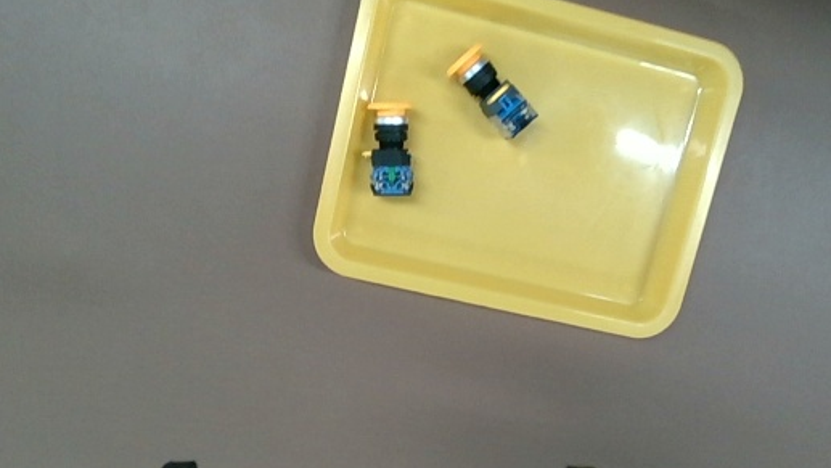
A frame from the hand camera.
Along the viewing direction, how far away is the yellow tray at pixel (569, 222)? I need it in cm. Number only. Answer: 57
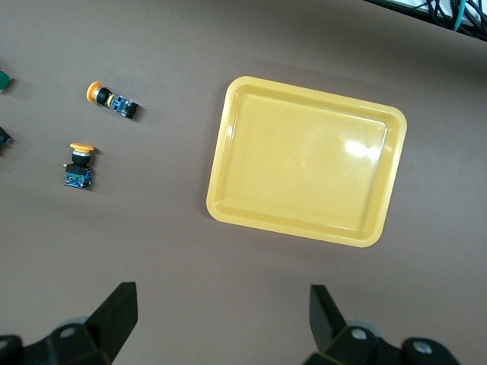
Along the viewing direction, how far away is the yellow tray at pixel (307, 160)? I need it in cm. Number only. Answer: 56
